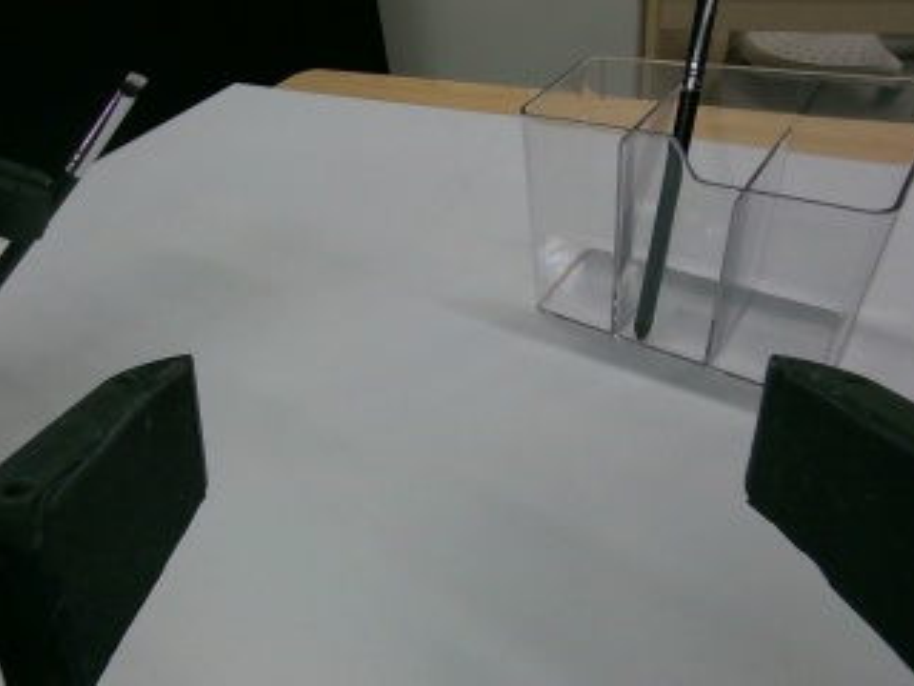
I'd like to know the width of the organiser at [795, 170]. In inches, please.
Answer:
4.9 in
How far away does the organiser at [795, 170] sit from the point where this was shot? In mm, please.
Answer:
243 mm
